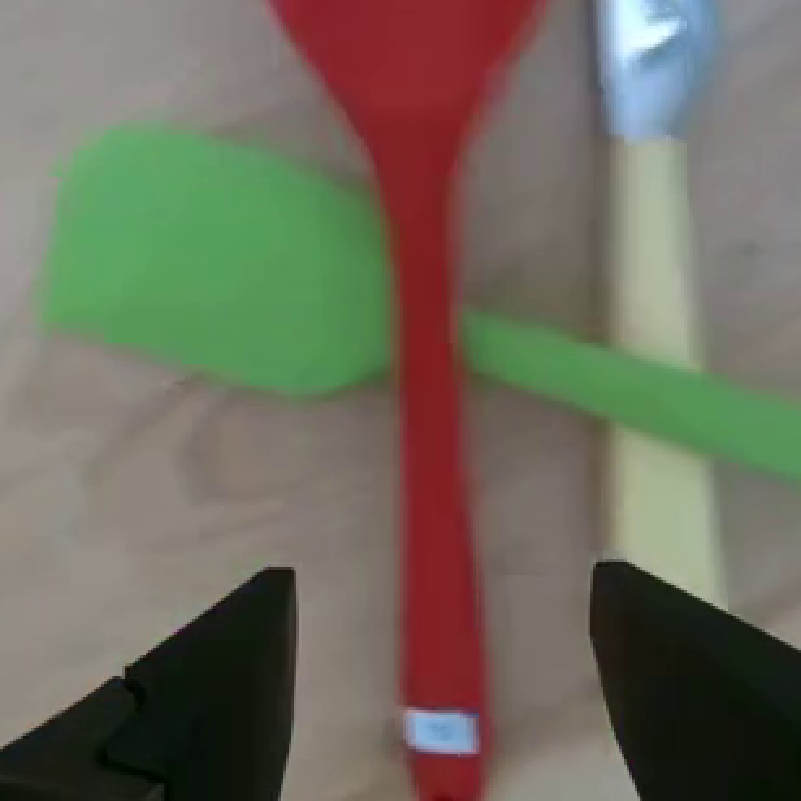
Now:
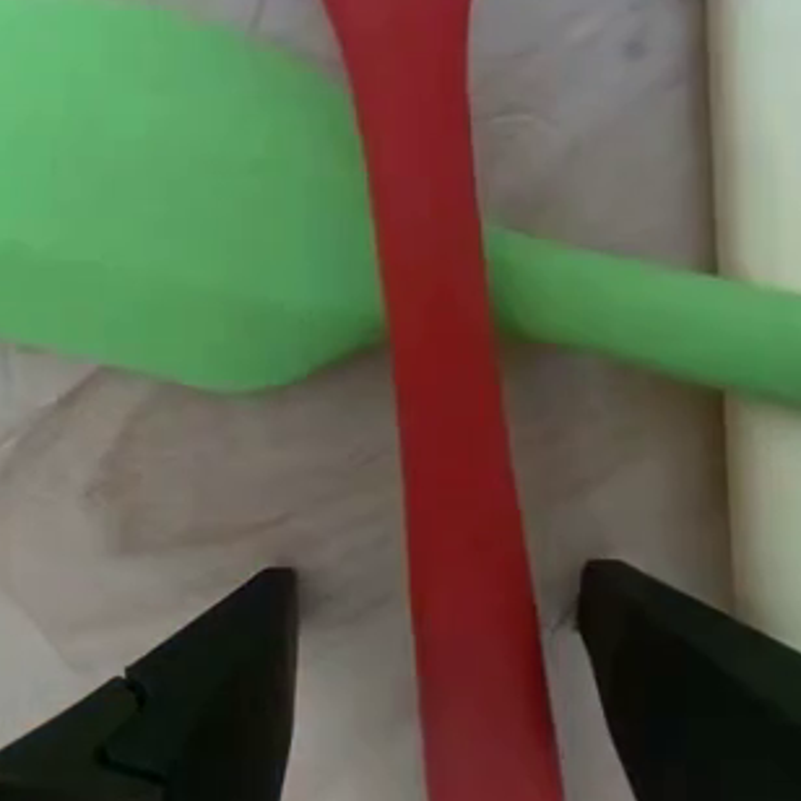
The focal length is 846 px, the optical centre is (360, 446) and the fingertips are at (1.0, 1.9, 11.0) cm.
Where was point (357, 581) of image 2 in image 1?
[356, 527]
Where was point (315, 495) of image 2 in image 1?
[333, 467]
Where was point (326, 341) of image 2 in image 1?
[349, 371]
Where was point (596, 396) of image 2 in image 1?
[524, 412]
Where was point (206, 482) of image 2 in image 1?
[261, 452]
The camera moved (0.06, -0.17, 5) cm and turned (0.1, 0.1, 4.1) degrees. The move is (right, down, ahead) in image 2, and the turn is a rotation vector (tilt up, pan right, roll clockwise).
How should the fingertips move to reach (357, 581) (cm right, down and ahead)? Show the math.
Match in image 1: (356, 527)
Lens distortion: small
Without the rotation = (356, 527) rotated by (-0.1, -0.1, -4.1) degrees = (360, 529)
Parallax in y = 529 - 581 = -52 px
Pixels from centre = 529 - 446 = 83 px
Depth = (focal length · move down - pixels from centre · move ahead) / parallax = (846 · (-0.17) - 83 · 5) / (-52) = (-143.82 - 415) / (-52) = -558.82 / (-52) = 10.7 cm
Right of the camera = (x - centre x) · depth / focal length = (357 - 360) · 10.7 / 846 = 0.0 cm
Down from the camera = (y - centre y) · depth / focal length = (581 - 446) · 10.7 / 846 = 1.7 cm
From the fingertips = (right, down, depth) - fingertips = (0.0, 1.7, 10.7) - (1.0, 1.9, 11.0) = (-1.0, -0.2, -0.3) cm
Would closing now pinch that exact spot? yes
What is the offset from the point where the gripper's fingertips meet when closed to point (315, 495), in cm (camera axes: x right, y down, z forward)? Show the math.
Match in image 1: (333, 467)
Lens distortion: small
Without the rotation = (333, 467) rotated by (-0.1, -0.1, -4.1) degrees = (333, 470)
Parallax in y = 470 - 495 = -25 px
Pixels from centre = 470 - 446 = 24 px
Depth = (focal length · move down - pixels from centre · move ahead) / parallax = (846 · (-0.17) - 24 · 5) / (-25) = (-143.82 - 120) / (-25) = -263.82 / (-25) = 10.6 cm
Right of the camera = (x - centre x) · depth / focal length = (315 - 360) · 10.6 / 846 = -0.6 cm
Down from the camera = (y - centre y) · depth / focal length = (495 - 446) · 10.6 / 846 = 0.6 cm
From the fingertips = (right, down, depth) - fingertips = (-0.6, 0.6, 10.6) - (1.0, 1.9, 11.0) = (-1.6, -1.3, -0.4) cm
Would closing now pinch that exact spot? maybe
